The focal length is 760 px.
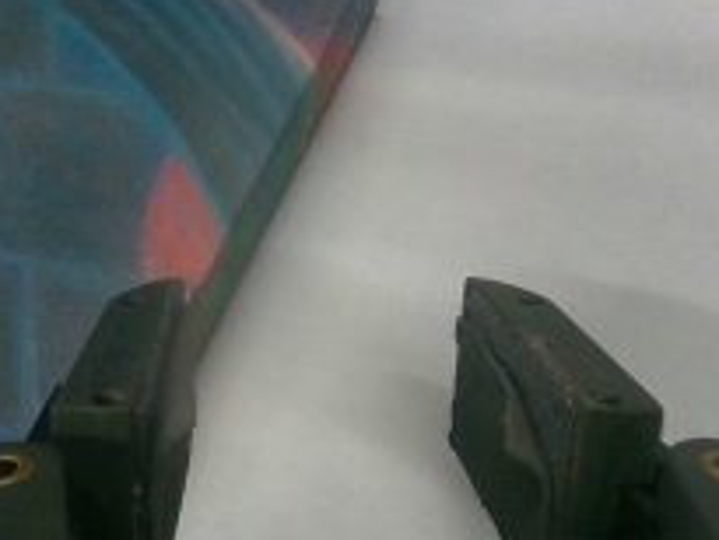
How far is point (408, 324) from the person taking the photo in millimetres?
137

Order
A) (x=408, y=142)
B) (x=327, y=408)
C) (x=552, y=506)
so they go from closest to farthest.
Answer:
(x=552, y=506)
(x=327, y=408)
(x=408, y=142)

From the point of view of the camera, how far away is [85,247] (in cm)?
13.4

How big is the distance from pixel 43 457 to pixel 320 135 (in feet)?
0.358

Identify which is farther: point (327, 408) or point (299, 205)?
point (299, 205)

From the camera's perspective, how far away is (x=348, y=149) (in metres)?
0.159

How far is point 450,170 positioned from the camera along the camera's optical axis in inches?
5.90

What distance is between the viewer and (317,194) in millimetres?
156

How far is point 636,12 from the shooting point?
0.508ft

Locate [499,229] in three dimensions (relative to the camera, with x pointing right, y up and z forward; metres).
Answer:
(0.024, 0.007, 0.141)

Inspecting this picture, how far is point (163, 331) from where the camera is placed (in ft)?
0.277

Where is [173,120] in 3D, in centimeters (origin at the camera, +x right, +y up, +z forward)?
(-3.6, 2.9, 14.5)

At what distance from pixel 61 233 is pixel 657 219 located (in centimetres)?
10.4

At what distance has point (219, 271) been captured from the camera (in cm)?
13.8

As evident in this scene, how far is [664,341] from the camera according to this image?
0.124 m

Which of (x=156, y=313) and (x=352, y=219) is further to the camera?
(x=352, y=219)

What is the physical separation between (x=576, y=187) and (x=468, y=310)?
0.168 ft

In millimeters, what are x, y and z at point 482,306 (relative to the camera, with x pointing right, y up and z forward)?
(15, -5, 97)

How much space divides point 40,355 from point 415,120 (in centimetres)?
8.6

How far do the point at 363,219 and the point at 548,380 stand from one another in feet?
0.247

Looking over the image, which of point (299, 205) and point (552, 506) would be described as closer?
point (552, 506)

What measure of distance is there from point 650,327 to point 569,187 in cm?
2.9

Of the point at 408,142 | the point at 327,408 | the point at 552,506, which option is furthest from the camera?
the point at 408,142
